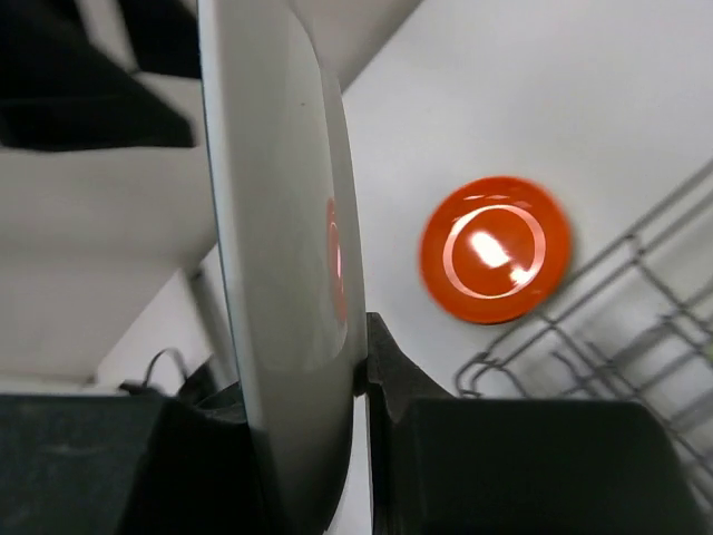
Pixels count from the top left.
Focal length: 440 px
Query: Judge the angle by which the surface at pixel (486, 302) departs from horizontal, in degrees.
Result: approx. 17°
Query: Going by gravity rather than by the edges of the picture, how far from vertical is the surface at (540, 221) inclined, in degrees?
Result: approx. 74°
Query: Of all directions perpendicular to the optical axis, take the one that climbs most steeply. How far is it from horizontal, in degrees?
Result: approx. 39°
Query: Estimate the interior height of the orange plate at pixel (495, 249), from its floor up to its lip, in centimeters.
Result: approx. 1.3 cm
